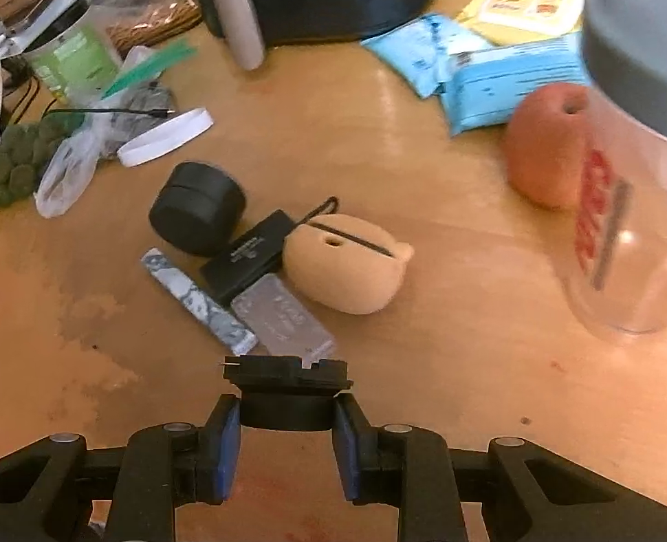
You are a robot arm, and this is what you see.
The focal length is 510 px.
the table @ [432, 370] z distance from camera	272 mm
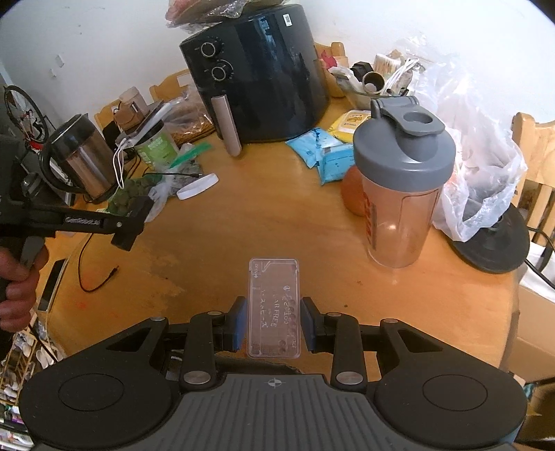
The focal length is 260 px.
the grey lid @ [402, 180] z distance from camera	174 mm
